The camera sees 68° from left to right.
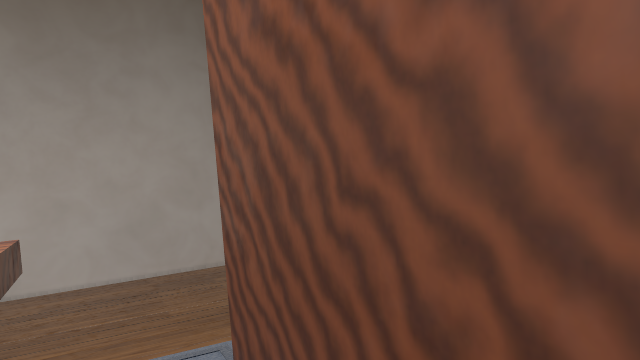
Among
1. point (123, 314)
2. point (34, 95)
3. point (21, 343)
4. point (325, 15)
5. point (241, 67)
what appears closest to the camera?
point (325, 15)

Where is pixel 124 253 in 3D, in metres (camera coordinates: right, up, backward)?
(-1.614, -0.607, -3.909)

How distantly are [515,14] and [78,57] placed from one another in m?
4.24

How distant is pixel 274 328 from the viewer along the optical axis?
38.7cm

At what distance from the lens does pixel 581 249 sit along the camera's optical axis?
0.13 metres

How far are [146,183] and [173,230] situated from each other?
461mm

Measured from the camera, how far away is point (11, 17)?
3582 mm

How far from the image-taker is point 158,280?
3.85 meters

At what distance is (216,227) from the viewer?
13.902 feet

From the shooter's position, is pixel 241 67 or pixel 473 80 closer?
pixel 473 80

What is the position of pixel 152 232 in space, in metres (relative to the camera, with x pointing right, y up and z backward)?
(-1.417, -0.444, -4.004)

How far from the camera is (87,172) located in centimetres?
379.6

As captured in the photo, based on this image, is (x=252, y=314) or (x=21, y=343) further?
(x=21, y=343)

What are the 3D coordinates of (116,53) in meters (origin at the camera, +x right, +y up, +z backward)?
(-1.675, 1.041, -3.895)

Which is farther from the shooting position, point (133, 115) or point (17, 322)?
point (133, 115)

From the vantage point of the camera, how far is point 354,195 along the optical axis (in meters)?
0.25

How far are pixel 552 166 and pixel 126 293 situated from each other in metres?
3.77

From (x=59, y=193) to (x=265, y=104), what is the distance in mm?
3905

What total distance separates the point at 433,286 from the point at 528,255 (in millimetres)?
53

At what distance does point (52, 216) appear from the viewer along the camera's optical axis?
3688 millimetres

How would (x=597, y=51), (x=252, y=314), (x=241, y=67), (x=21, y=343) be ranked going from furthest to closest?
(x=21, y=343), (x=252, y=314), (x=241, y=67), (x=597, y=51)

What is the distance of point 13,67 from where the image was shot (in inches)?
141.15

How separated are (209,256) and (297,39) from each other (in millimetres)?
4103
